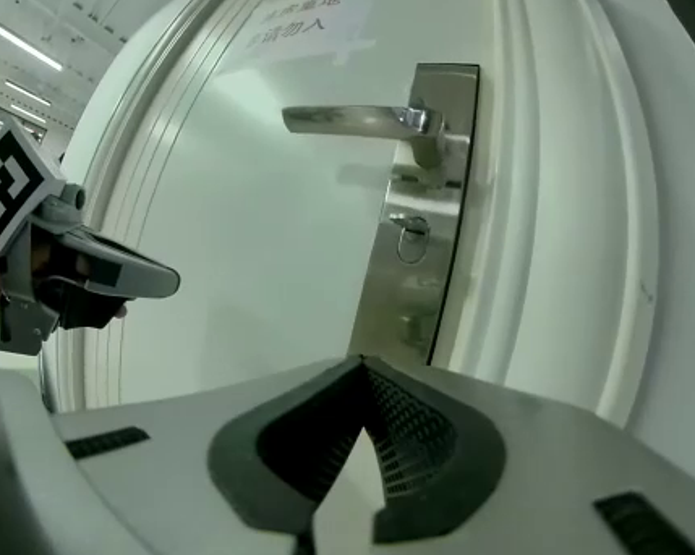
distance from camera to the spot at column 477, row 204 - 18 cm
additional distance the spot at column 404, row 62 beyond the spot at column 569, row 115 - 10 cm
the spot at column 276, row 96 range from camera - 29 cm
